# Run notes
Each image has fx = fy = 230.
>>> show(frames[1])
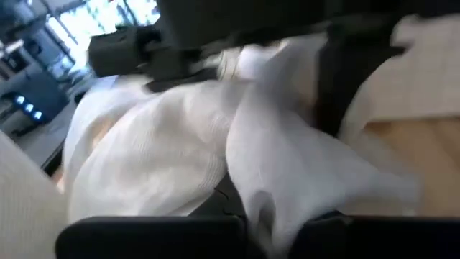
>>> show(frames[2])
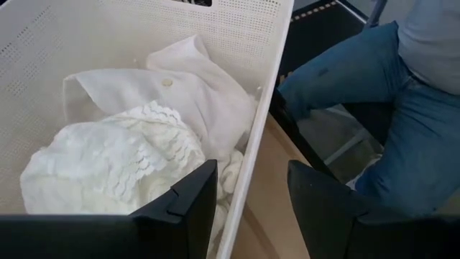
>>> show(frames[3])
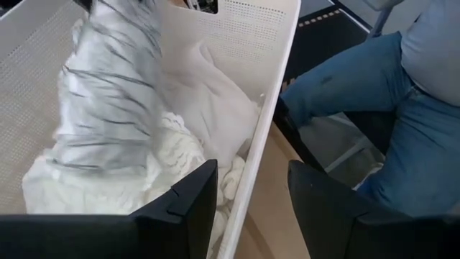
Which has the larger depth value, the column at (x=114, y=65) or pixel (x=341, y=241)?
It would be the column at (x=114, y=65).

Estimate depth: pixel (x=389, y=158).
67.6 centimetres.

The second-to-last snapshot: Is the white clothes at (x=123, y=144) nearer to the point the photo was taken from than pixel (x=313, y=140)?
Yes

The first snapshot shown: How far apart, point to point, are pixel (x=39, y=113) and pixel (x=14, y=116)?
Straight line: 28.7 centimetres.

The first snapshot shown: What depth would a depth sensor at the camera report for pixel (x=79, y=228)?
It's 3.6 centimetres away.

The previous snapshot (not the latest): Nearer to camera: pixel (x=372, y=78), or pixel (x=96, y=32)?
Pixel (x=96, y=32) is closest.

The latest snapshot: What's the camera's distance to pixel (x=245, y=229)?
Estimated at 34.9 centimetres.

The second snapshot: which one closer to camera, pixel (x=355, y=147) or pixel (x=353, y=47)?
Pixel (x=353, y=47) is closer to the camera.

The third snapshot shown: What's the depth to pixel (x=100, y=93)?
I'd say 21.9 centimetres.

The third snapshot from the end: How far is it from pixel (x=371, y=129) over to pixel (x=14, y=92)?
About 371.5 centimetres apart.

